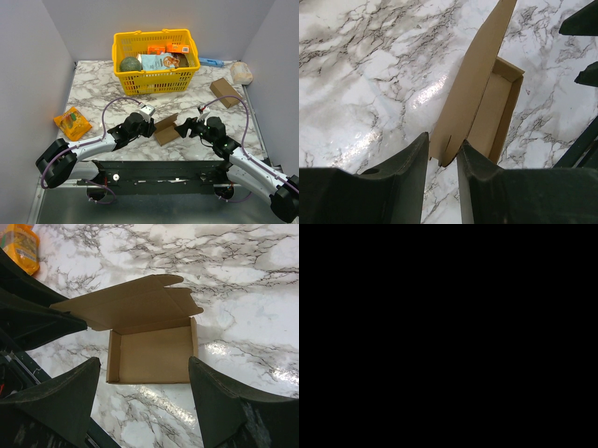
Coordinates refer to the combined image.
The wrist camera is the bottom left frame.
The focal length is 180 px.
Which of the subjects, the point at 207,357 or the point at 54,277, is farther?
the point at 54,277

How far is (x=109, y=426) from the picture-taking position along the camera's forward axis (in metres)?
0.280

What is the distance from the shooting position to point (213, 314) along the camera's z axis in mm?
248

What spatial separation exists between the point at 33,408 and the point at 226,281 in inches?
10.15

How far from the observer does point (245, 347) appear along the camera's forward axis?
0.220 meters

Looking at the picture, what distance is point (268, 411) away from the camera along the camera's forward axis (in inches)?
1.88

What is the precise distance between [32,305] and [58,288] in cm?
27.3

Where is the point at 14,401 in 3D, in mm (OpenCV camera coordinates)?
(-46, 22, 61)

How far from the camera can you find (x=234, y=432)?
67 millimetres

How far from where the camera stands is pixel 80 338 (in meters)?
0.358

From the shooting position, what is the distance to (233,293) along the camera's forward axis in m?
0.243

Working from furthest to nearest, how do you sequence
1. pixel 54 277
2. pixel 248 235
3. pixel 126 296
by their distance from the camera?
pixel 54 277 → pixel 248 235 → pixel 126 296

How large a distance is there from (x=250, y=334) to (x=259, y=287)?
6.2cm

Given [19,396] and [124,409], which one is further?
[124,409]

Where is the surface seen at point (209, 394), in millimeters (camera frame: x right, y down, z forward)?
(31, 30, 96)

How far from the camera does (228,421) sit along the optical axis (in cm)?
7.2

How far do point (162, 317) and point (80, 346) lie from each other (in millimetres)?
198
